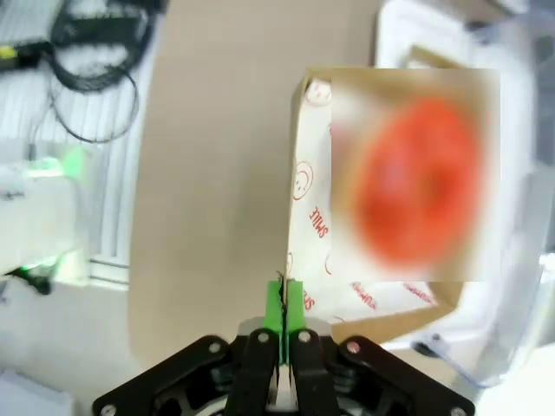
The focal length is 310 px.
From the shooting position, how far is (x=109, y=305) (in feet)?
2.958

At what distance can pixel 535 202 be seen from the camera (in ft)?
1.268

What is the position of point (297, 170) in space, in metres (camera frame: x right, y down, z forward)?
(0.009, -0.021, 0.150)

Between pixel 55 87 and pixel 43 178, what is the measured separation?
0.576ft

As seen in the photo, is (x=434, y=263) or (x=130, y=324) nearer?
(x=434, y=263)

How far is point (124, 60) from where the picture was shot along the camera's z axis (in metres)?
0.427

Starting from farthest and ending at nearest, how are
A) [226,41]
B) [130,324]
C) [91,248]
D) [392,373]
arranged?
[91,248], [130,324], [226,41], [392,373]

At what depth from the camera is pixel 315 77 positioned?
147 mm

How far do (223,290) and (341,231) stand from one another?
249 millimetres

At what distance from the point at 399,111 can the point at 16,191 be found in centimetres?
41.0

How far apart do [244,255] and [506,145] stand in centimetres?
42.8

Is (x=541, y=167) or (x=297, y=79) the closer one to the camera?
(x=297, y=79)

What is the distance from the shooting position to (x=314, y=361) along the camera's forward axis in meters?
0.089

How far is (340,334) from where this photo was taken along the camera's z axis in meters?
0.177

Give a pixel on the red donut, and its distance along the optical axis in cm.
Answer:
[416,185], 15.1 cm

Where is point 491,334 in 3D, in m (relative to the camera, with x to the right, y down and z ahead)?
(0.382, 0.214, 0.442)

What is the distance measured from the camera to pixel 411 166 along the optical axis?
0.149 meters

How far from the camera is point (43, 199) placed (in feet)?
1.137
